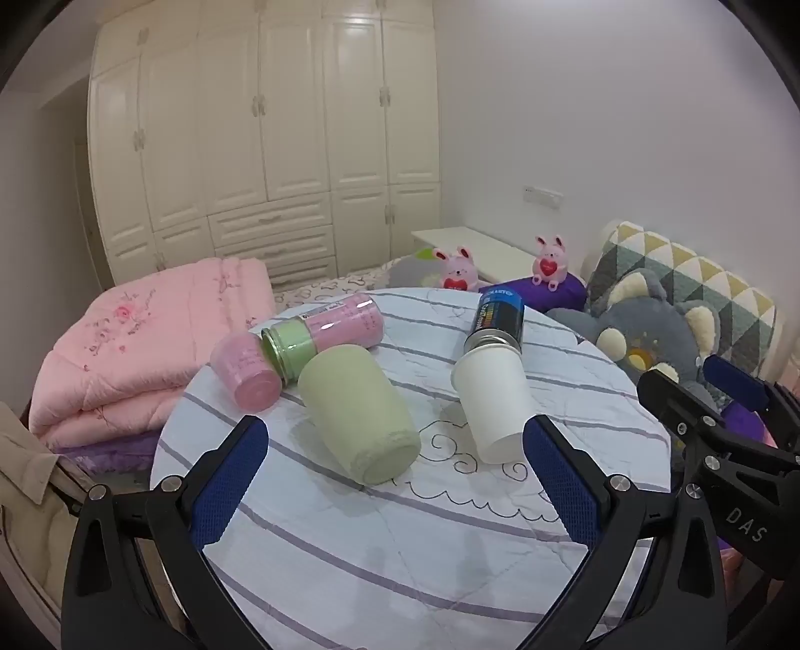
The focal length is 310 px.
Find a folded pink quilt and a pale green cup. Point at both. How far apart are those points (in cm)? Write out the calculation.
Folded pink quilt: pixel (135, 345), depth ≈ 66.6 cm
Pale green cup: pixel (358, 413), depth ≈ 21.8 cm
Offset across the image ≈ 72.3 cm
Depth offset = 66.6 − 21.8 = 44.8 cm
Straight-line distance = √(offset across the image² + depth offset²) = √(72.3² + 44.8²) = 85.1 cm
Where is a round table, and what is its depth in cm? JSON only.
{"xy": [400, 550], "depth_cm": 17.6}
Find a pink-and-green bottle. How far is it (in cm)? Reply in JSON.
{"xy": [330, 328], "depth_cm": 33.0}
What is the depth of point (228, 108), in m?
1.259
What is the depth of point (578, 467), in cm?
7.1
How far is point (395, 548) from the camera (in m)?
0.177
